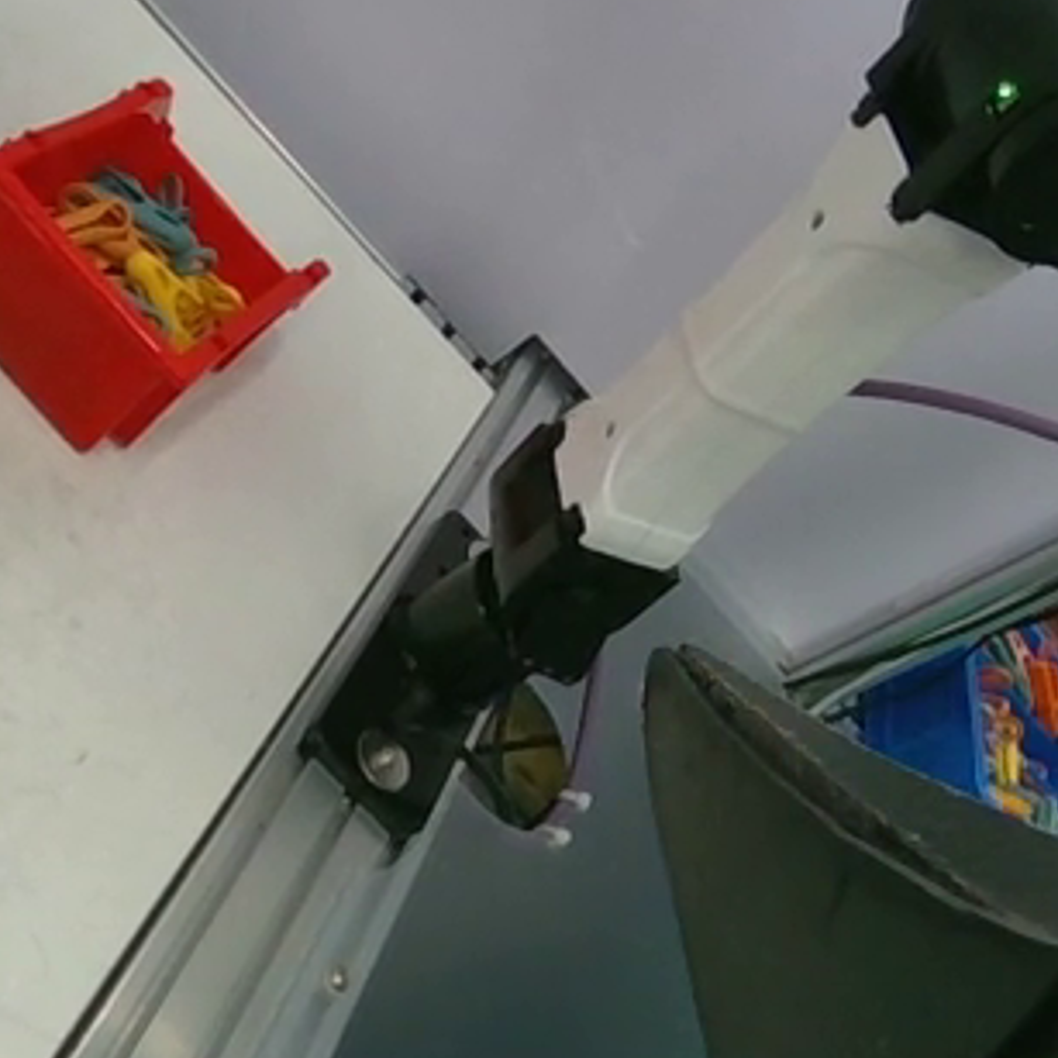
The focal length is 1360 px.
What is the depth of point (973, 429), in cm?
82.1
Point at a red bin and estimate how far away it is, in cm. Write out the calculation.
Location: (15, 280)
Edge pixels: (11, 143), (208, 370)
Apparent size = √((208 - 11)² + (370 - 143)²) = 301 px
Actual size ≈ 11.9 cm
Depth = focal length · actual size / apparent size = 1360 · 11.9 / 301 = 53.8 cm
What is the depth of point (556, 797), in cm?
67.1
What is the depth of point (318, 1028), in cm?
52.0
